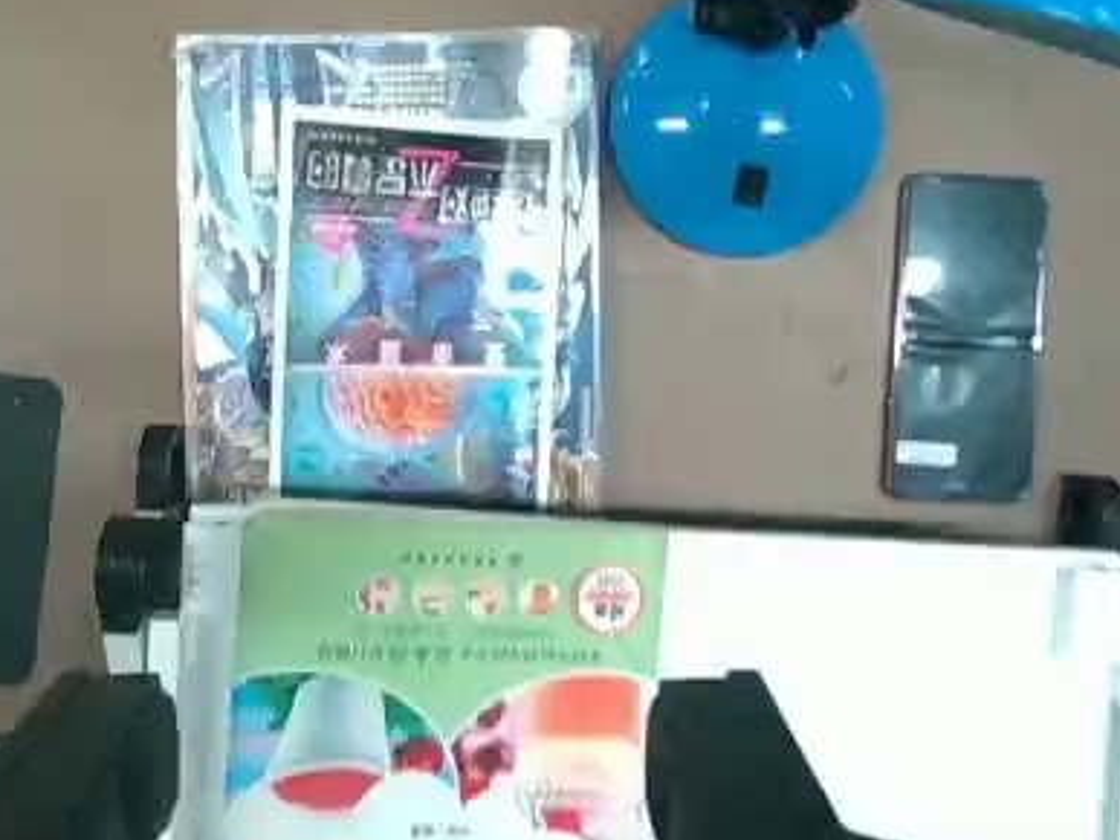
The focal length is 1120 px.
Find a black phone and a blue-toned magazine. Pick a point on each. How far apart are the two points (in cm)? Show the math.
Black phone: pixel (970, 337), depth ≈ 57.4 cm
Blue-toned magazine: pixel (386, 265), depth ≈ 54.9 cm
Gap across the image ≈ 30.0 cm
Depth gap = 57.4 - 54.9 = 2.5 cm
Straight-line distance = √(gap across the image² + depth gap²) = √(30.0² + 2.5²) = 30.1 cm
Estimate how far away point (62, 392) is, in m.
0.582
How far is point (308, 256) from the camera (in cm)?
53.5
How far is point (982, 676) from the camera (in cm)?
46.9
